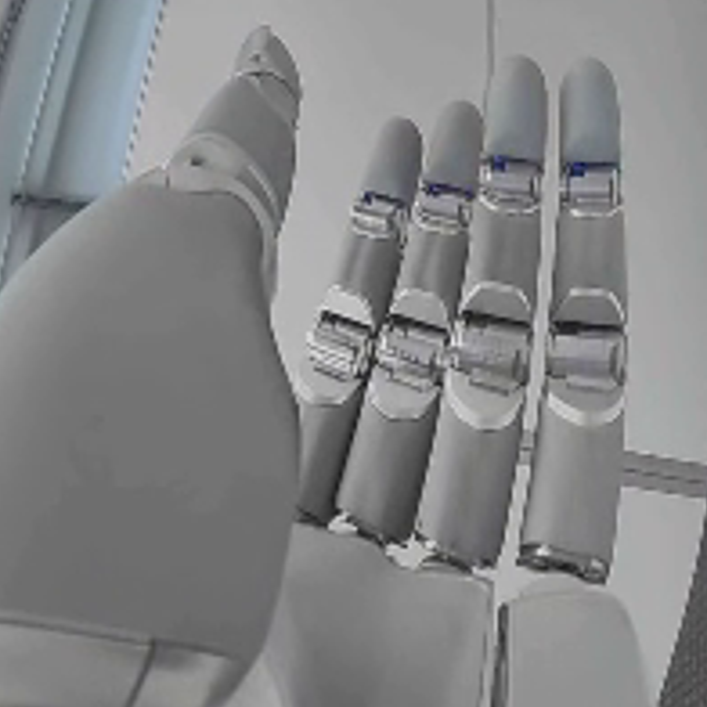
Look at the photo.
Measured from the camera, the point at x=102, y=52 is 55.1 inches away.
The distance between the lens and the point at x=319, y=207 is 36.5 inches.
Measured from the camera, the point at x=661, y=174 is 31.3 inches away.
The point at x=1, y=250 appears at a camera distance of 57.1 inches.
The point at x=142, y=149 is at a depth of 39.4 inches.
